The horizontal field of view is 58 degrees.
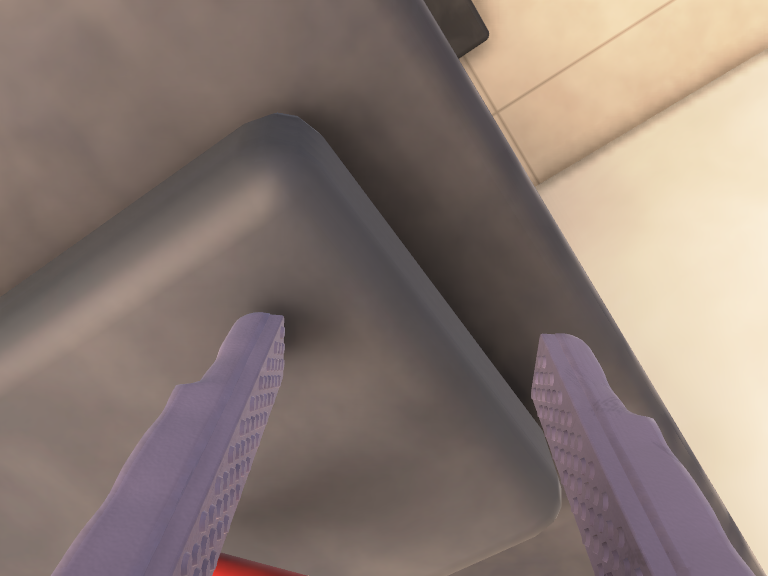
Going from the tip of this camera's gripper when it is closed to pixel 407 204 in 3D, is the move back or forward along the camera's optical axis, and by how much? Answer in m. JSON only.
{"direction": "forward", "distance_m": 0.045}

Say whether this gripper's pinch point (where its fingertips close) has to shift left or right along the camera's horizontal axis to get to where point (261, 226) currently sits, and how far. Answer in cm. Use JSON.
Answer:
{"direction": "left", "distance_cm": 3.4}

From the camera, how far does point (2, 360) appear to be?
17.8 cm

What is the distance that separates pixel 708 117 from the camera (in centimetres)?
103.4

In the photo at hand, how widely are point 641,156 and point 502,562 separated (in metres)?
0.892

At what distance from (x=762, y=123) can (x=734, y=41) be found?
0.201 meters

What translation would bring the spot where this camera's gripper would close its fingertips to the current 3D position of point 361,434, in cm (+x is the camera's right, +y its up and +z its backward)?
(-1.2, -2.5, -2.7)

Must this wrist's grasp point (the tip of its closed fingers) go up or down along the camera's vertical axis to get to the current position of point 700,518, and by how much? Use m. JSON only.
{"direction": "down", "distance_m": 0.017}

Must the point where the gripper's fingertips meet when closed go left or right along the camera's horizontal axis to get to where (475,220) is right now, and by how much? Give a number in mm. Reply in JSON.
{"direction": "right", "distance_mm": 23}

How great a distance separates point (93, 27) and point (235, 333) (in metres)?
0.095

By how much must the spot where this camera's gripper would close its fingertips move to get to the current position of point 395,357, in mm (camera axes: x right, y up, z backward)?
(-3, -2, -14)

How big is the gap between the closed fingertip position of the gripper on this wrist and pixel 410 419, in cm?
3.2

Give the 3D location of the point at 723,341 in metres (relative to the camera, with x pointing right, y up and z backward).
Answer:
(0.354, -0.056, -0.719)

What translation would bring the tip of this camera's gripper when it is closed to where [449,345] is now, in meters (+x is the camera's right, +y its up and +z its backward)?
(0.012, 0.000, -0.025)

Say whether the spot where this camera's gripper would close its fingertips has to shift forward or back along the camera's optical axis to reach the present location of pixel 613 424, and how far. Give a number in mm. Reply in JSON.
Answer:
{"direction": "back", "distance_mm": 44}

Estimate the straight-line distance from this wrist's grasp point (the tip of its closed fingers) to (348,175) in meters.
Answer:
0.053

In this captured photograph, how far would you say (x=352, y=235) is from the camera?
169mm

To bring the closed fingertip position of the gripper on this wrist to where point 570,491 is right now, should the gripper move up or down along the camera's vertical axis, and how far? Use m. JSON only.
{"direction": "down", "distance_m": 0.022}

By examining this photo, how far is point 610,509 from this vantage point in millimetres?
107

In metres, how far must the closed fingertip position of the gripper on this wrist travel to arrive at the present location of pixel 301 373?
0.032
